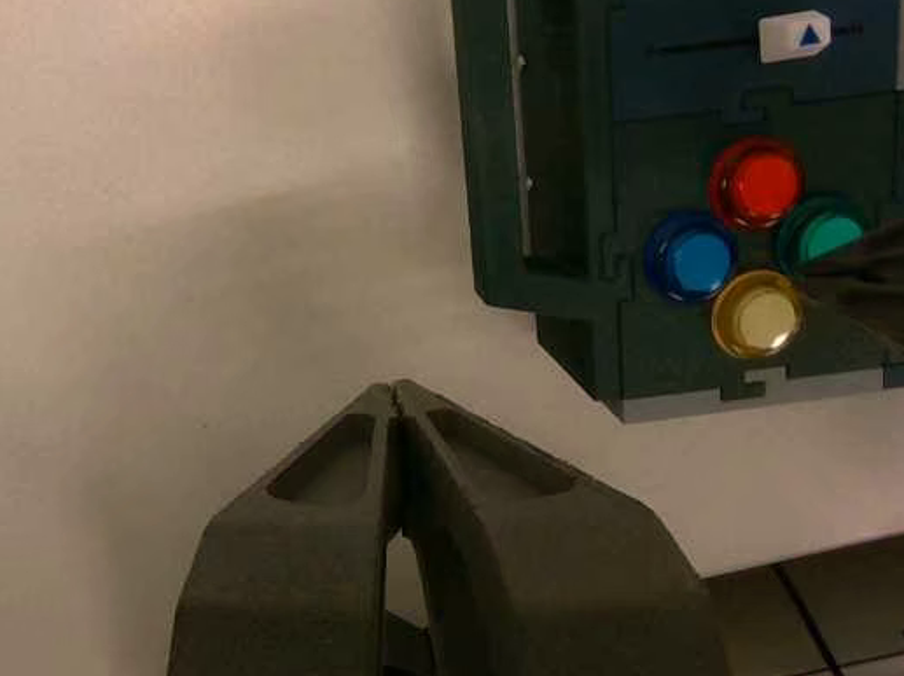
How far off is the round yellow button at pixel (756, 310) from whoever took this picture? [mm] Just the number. 265
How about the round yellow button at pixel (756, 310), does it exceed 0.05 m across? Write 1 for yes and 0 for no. 0
